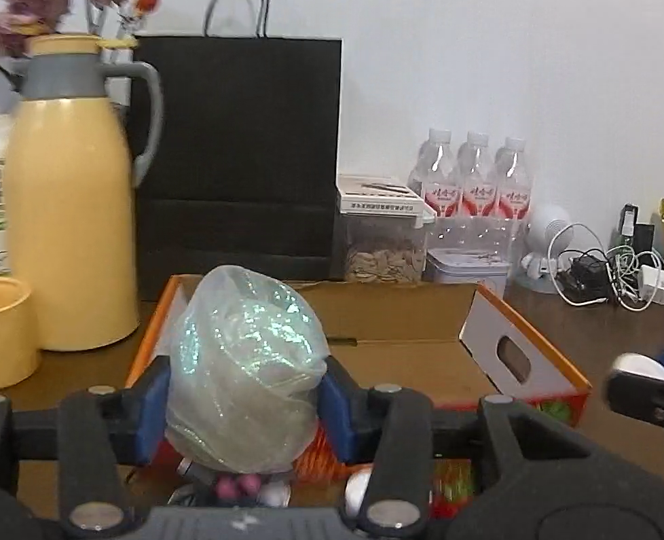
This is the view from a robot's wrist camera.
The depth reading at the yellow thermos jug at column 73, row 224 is 422 mm.
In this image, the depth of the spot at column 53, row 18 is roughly 414 mm.
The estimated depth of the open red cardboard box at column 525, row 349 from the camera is 434 mm.
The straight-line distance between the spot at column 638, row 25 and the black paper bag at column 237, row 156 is 751 mm.
